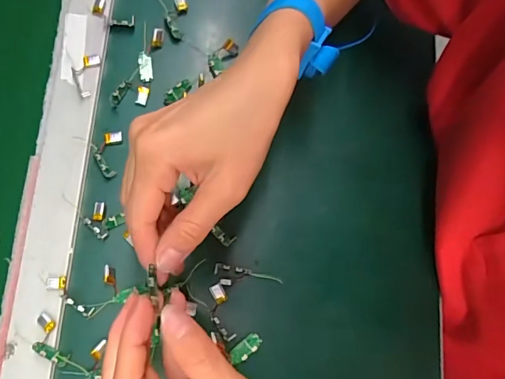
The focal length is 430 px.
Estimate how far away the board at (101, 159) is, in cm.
36.0
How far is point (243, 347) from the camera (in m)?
0.33
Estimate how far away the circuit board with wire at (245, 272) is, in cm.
34.3
